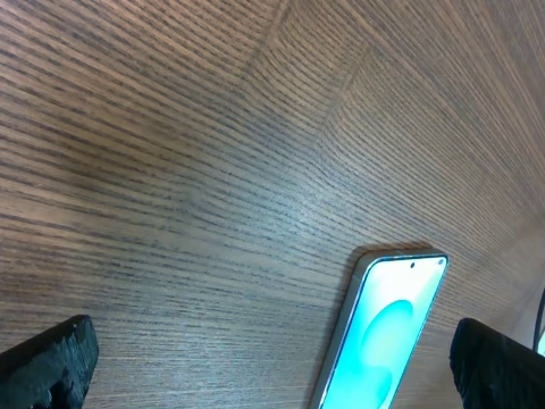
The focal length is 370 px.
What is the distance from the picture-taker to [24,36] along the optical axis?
81mm

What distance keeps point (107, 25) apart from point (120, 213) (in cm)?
4.8

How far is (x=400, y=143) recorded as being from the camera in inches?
6.36

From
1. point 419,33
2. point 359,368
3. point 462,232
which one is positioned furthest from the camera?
point 462,232

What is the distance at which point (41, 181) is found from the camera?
0.301 ft

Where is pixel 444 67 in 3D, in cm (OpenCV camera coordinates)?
(7.6, -6.1, 16.1)

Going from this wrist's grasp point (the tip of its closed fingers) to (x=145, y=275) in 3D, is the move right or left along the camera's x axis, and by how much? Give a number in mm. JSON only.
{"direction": "left", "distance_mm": 41}

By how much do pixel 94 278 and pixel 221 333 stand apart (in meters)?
0.055

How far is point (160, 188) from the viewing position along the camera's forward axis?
0.109 metres

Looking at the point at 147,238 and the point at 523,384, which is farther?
the point at 147,238

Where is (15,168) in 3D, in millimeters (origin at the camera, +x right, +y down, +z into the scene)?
(-61, -8, 88)

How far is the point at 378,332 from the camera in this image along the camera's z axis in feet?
0.629

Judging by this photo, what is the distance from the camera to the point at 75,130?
0.092m

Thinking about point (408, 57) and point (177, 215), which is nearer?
point (177, 215)

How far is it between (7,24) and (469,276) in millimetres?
275

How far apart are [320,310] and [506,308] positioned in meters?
0.244

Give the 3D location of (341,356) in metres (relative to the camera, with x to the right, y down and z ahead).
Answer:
(0.034, 0.075, 0.181)

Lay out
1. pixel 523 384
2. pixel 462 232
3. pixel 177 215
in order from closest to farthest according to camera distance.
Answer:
pixel 523 384 → pixel 177 215 → pixel 462 232

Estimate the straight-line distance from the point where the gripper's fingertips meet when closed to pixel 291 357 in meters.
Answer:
0.086

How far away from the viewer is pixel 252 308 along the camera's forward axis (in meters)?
0.147

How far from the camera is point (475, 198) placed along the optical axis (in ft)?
0.714

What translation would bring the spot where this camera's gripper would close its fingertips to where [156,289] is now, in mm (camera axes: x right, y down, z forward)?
(-39, -7, 25)

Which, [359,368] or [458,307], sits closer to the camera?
[359,368]

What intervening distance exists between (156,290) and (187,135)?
0.051 m

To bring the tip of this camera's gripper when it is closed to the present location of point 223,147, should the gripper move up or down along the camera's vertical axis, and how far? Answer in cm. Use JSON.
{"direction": "up", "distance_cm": 5.2}

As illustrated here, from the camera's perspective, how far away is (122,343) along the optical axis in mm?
120
